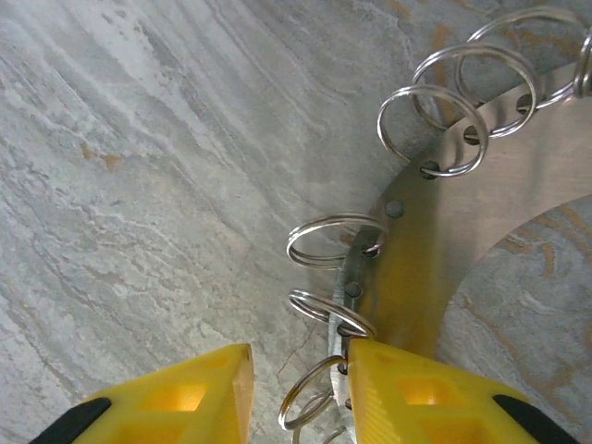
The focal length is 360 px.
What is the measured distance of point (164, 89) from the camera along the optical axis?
90 millimetres

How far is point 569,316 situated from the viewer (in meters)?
0.084

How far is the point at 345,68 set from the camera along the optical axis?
0.080 meters

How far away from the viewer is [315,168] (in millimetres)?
87

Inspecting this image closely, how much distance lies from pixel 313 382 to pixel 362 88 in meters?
0.079

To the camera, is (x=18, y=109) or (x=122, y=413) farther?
(x=18, y=109)

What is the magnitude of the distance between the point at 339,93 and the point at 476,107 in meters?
0.030

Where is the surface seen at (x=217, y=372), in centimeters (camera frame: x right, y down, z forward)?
(-1.6, 3.1, 7.5)

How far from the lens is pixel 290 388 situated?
0.104 m

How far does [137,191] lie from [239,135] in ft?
0.109

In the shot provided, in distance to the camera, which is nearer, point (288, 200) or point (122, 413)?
point (122, 413)

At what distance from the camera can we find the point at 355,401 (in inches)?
3.39

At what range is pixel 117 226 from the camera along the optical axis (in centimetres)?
10.2

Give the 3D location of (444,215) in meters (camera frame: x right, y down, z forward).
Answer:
(0.034, -0.001, 0.083)

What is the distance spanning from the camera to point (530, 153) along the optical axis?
0.077 meters

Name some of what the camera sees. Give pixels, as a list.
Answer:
- keyring [372, 250]

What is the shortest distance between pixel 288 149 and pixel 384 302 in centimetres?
4.5

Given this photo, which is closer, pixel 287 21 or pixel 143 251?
pixel 287 21
